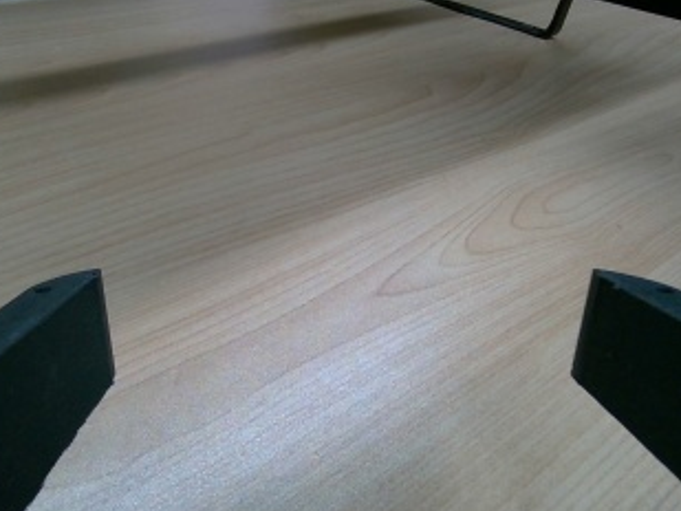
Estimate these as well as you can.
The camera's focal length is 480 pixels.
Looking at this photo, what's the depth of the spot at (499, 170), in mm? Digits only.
203
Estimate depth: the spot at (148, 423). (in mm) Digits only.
101
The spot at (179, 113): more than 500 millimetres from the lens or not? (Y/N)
N
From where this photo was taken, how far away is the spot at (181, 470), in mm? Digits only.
94
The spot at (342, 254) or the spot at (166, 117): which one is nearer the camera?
spot at (342, 254)
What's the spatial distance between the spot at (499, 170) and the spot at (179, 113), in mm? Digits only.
143
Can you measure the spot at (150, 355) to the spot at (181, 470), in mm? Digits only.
32
